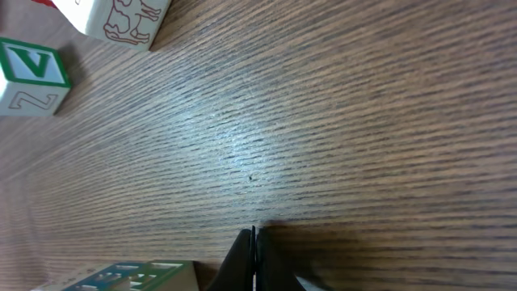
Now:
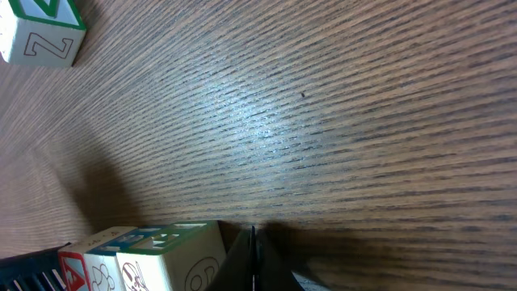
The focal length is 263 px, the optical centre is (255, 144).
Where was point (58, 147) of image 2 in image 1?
[32, 185]
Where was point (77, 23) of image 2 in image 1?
[62, 81]
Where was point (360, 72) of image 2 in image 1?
[292, 168]
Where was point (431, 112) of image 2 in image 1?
[341, 207]
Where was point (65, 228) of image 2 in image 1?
[30, 265]
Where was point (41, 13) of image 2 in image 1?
[30, 74]
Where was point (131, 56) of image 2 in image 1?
[110, 118]
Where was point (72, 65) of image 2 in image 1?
[54, 114]
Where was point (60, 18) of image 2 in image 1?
[48, 77]
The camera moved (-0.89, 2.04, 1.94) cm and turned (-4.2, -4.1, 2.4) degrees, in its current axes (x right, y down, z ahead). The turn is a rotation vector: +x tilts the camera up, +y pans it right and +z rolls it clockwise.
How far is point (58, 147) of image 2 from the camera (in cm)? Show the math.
Same point in image 1: (32, 185)
Lens distortion: small
Corrected for the turn = (32, 185) rotated by (4.2, 4.1, -2.4) degrees = (66, 172)
Parallax in y = 172 - 147 = 25 px
Pixels from centre = 172 - 144 = 28 px
Depth = (focal length * move down - pixels from centre * move ahead) / parallax = (263 * 2.04 - 28 * 1.94) / 25 = (536.52 - 54.32) / 25 = 482.2 / 25 = 19.3 cm
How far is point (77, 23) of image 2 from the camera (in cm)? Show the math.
Same point in image 1: (62, 81)
Lens distortion: small
Corrected for the turn = (62, 81) rotated by (4.2, 4.1, -2.4) degrees = (84, 71)
Parallax in y = 71 - 23 = 48 px
Pixels from centre = 71 - 144 = -73 px
Depth = (focal length * move down - pixels from centre * move ahead) / parallax = (263 * 2.04 - (-73) * 1.94) / 48 = (536.52 - (-141.62)) / 48 = 678.14 / 48 = 14.1 cm
